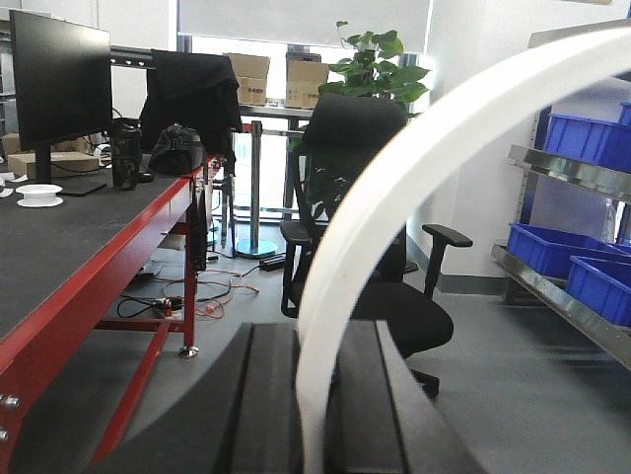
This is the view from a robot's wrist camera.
**Question:** Could you estimate how far the spot at pixel (x=588, y=375) is from the camera?
A) 2.1 m
B) 1.0 m
C) 4.4 m
D) 9.3 m
**Answer:** A

**Question:** Could you estimate how far the spot at pixel (x=473, y=44) is from the camera?
A) 2.5 m
B) 3.5 m
C) 1.8 m
**Answer:** A

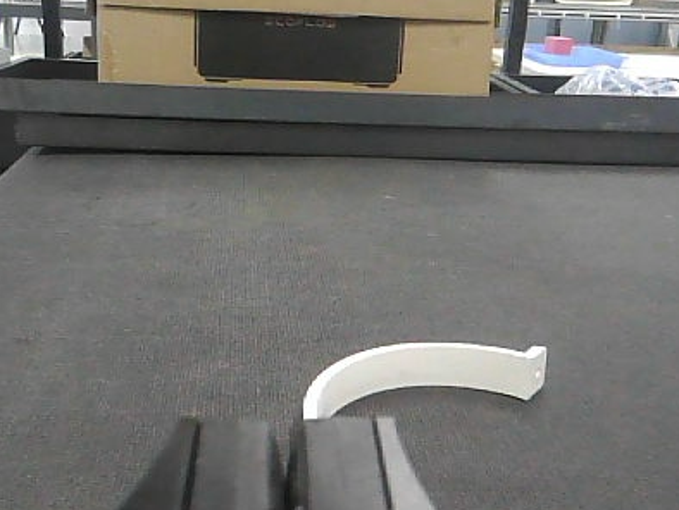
**Question:** Could you estimate how far the spot at pixel (x=562, y=231) is from the camera?
A) 0.4 m
B) 0.2 m
C) 0.5 m
D) 0.8 m
**Answer:** D

**Question:** Could you estimate how far the spot at pixel (x=335, y=211) is from the camera?
A) 0.8 m
B) 0.4 m
C) 0.2 m
D) 0.1 m
**Answer:** A

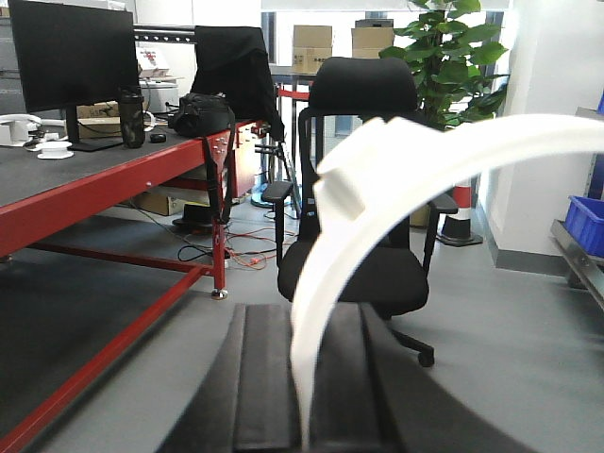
**Question:** Could you estimate how far the spot at pixel (x=41, y=164) is from the camera?
A) 1.5 m
B) 1.0 m
**Answer:** A

**Question:** Could you estimate how far the spot at pixel (x=513, y=253) is from the camera?
A) 2.5 m
B) 5.2 m
**Answer:** A

